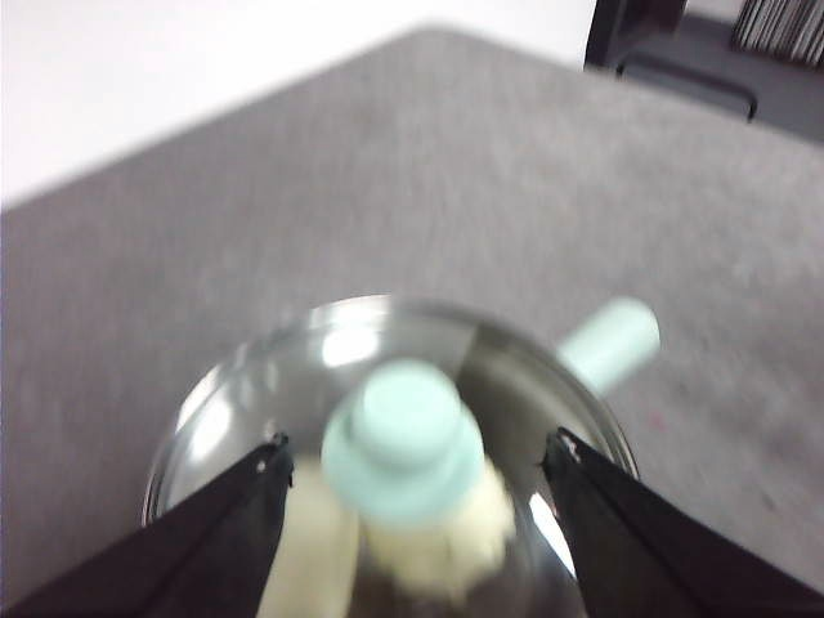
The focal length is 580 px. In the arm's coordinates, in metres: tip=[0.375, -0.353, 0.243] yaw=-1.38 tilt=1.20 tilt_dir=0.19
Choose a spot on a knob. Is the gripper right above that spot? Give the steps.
Knob: at (401, 438)
Spot straight below the gripper: (420, 534)
Offset right in the image ≈ -0.006 m
Offset up in the image ≈ 0.014 m
Image right, in the arm's axes = (cos(yaw), sin(yaw)) = (cos(-1.38), sin(-1.38)) = (0.190, -0.982)
Image up, in the arm's axes = (-sin(yaw), cos(yaw)) = (0.982, 0.190)
Move = offset right * image right + offset up * image up = -0.006 * (0.190, -0.982) + 0.014 * (0.982, 0.190) = (0.013, 0.009) m
Target = tip + move = (0.375, -0.353) + (0.013, 0.009) = (0.388, -0.344) m
Length of the move = sqrt(0.013^2 + 0.009^2) = 0.016 m
Lined up (within 0.02 m)? 0.016 < 0.02, so yes
